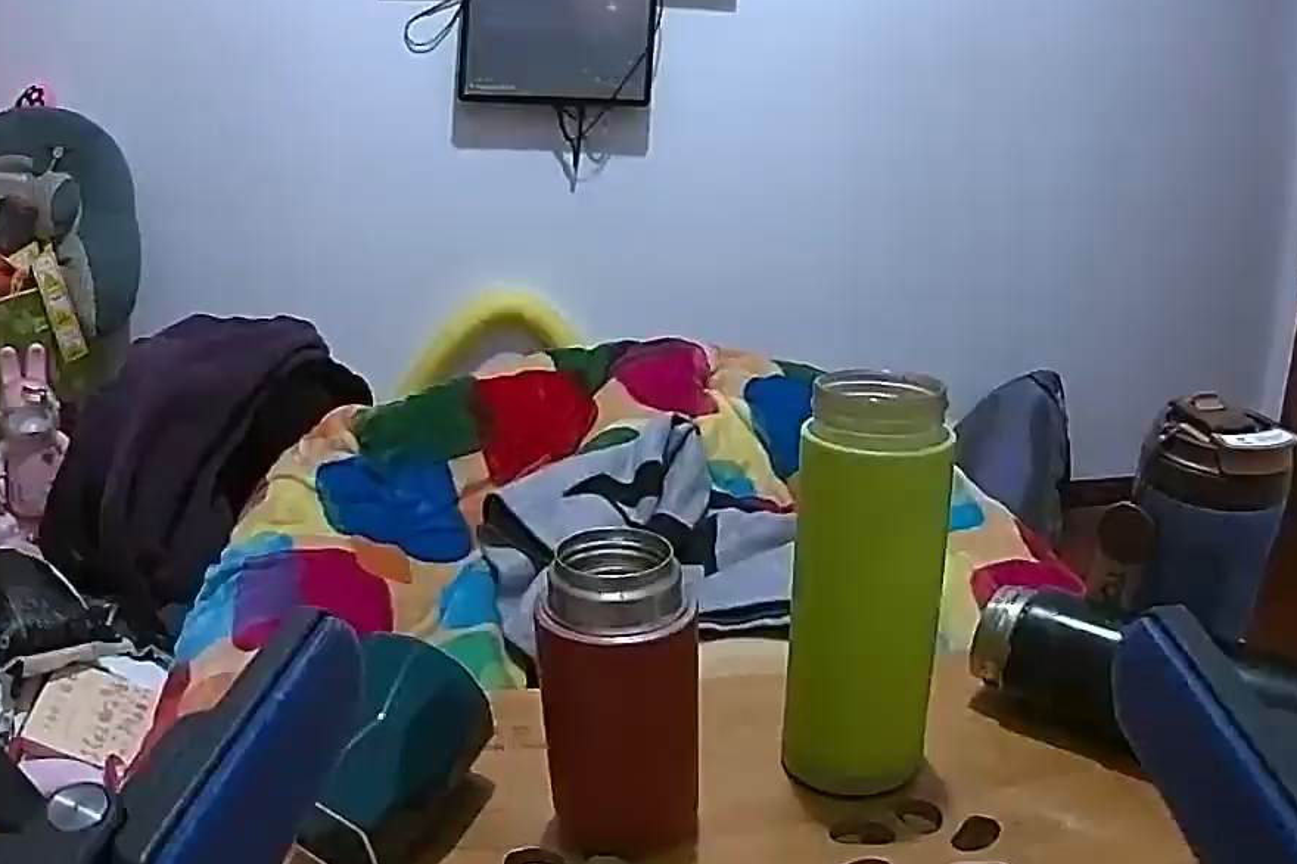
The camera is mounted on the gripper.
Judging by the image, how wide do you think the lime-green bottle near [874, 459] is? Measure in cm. 6.0
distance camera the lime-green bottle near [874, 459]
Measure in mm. 333
